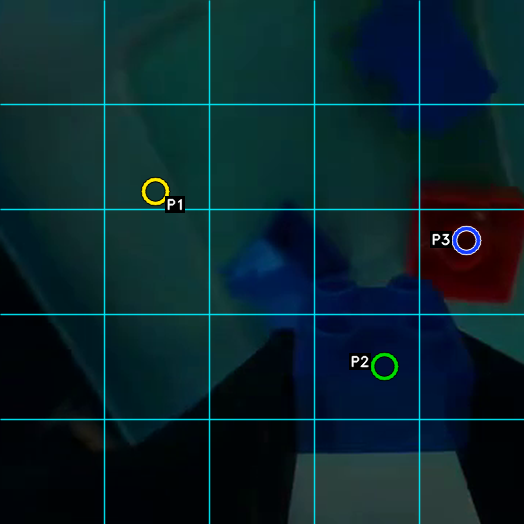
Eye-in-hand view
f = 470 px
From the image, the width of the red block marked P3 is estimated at 1.3 in.
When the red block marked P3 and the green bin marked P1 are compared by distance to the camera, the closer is the red block.
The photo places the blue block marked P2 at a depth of 3.1 in.
